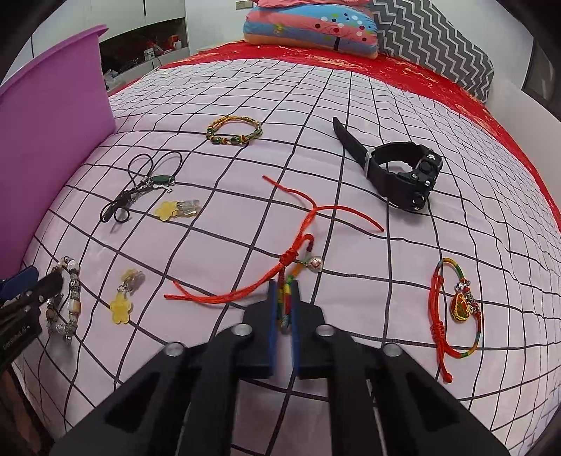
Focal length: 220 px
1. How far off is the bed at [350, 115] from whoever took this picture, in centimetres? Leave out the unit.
25.0
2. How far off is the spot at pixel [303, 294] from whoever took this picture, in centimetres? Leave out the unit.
11.9
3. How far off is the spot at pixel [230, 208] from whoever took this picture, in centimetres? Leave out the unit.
15.2
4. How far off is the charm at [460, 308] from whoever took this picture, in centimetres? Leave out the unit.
10.5
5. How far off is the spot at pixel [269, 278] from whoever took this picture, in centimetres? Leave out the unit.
12.1
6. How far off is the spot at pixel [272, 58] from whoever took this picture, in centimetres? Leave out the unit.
50.5
